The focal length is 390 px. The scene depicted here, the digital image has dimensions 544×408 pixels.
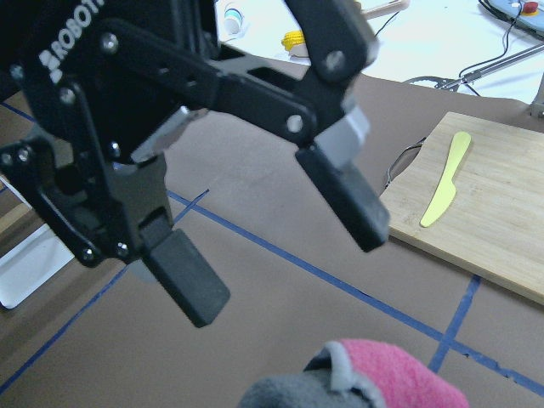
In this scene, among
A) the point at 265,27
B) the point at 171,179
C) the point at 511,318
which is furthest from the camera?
the point at 265,27

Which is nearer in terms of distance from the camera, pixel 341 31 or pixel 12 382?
pixel 341 31

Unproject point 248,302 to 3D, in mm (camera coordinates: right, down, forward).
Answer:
(-30, 122, 481)

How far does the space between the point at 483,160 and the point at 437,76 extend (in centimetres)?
34.7

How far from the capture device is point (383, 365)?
0.176m

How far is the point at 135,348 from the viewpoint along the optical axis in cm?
47.3

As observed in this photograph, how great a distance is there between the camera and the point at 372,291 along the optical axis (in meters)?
0.452

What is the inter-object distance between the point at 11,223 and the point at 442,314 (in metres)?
0.701

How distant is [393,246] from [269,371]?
8.21 inches

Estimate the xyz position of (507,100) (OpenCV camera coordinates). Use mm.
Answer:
(360, -157, 603)

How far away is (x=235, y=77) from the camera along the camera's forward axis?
0.121 m

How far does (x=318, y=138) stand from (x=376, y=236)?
42 mm

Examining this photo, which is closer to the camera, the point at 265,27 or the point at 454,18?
the point at 454,18

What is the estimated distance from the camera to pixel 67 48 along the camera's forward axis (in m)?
0.133

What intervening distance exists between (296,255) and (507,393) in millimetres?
261

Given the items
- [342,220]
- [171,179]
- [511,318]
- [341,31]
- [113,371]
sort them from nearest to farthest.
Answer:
[341,31] < [342,220] < [511,318] < [113,371] < [171,179]

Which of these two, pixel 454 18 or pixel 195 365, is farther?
pixel 454 18

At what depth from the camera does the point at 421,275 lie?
1.478ft

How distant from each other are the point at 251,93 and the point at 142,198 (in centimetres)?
7.3

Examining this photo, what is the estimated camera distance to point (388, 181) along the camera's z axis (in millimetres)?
548

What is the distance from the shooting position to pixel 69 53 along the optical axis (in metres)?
0.133

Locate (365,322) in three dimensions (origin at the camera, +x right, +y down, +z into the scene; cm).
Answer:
(10.0, 13.1, 42.9)

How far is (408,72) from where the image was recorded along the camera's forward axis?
0.830 meters
